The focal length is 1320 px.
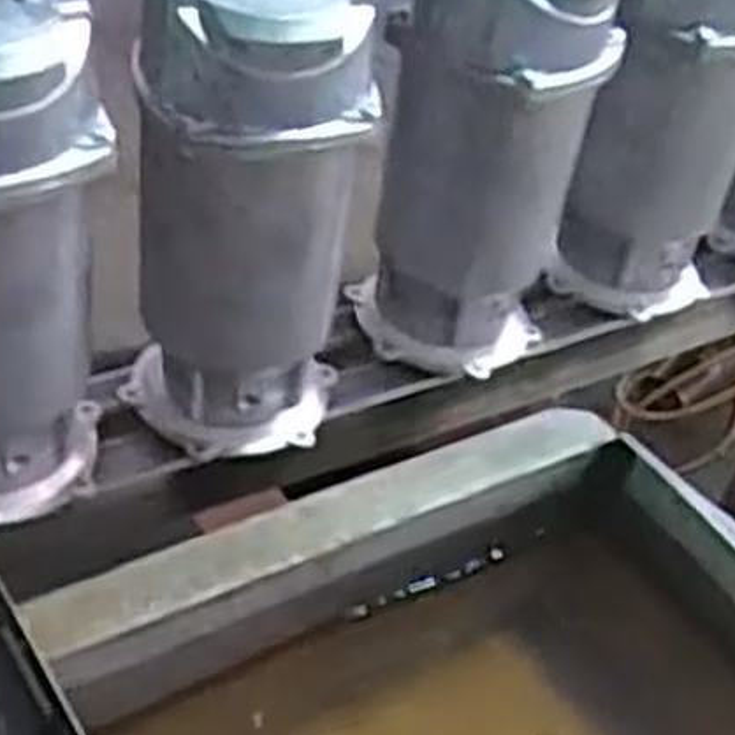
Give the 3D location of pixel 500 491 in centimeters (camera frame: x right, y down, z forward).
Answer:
(8.8, 8.2, 88.1)

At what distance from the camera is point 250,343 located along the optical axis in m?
0.784

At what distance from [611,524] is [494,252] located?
0.217m

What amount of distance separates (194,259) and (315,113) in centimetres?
12.0

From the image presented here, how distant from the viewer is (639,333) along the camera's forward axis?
3.374ft

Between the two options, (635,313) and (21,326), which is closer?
(21,326)

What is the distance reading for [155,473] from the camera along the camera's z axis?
2.681ft

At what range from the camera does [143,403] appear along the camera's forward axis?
846 millimetres

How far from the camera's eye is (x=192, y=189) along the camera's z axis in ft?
2.353

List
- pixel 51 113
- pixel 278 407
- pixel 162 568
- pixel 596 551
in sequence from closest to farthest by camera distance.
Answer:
pixel 51 113
pixel 162 568
pixel 278 407
pixel 596 551

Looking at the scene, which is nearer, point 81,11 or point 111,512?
point 81,11

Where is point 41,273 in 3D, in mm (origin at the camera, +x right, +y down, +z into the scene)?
(-166, -48, 670)

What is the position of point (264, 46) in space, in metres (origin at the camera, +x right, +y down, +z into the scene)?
(-0.053, -0.164, 0.669)

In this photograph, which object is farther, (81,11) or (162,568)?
(162,568)

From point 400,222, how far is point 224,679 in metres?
0.316

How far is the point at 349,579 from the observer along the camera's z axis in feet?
2.704

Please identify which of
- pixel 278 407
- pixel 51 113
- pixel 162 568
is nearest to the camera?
pixel 51 113

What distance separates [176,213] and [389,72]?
18.8cm

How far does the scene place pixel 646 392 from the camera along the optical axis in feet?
6.276

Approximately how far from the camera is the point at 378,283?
3.205 ft

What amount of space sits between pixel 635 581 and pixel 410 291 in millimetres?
263

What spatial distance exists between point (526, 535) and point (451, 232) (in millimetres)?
221

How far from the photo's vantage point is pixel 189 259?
751 mm
